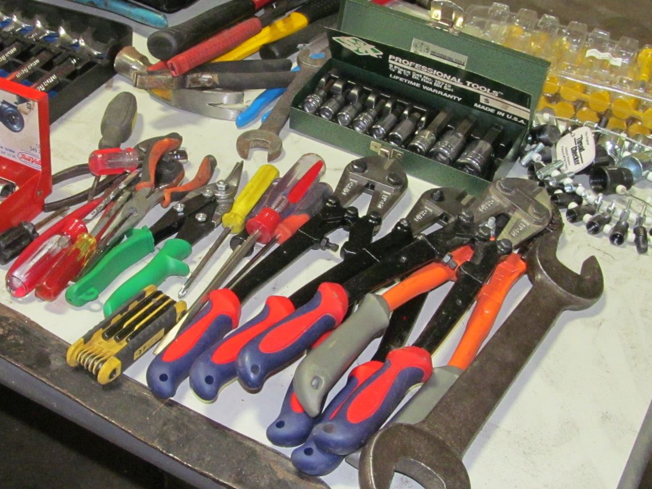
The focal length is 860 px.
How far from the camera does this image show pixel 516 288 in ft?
3.53

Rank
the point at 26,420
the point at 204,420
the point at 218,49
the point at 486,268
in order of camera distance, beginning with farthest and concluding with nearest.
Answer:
1. the point at 26,420
2. the point at 218,49
3. the point at 486,268
4. the point at 204,420

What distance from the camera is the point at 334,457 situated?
2.69 feet

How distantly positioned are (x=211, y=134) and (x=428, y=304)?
0.42m

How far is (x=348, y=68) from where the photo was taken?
1262 mm

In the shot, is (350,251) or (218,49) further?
(218,49)

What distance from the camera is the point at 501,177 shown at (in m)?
1.22

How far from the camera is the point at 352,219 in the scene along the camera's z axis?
1086mm

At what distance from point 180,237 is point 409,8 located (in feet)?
2.34

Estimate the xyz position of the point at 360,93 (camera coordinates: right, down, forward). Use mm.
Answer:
(49, -220, 1263)

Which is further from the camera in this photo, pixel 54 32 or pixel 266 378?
pixel 54 32

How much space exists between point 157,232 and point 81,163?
19 centimetres

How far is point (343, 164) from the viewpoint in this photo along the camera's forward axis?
3.99ft

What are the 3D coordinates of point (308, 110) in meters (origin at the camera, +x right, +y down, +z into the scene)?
(-0.03, -0.19, 1.24)

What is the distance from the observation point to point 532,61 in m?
1.15

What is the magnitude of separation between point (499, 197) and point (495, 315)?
0.53 feet

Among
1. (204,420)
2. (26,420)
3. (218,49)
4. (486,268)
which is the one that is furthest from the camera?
(26,420)

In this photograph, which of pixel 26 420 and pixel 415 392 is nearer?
pixel 415 392

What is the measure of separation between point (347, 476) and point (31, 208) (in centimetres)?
50

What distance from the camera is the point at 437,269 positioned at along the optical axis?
1018 mm

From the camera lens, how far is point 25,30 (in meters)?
1.30

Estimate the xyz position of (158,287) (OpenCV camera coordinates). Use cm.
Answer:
(-20, 5, 100)

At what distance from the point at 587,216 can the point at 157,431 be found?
67 cm
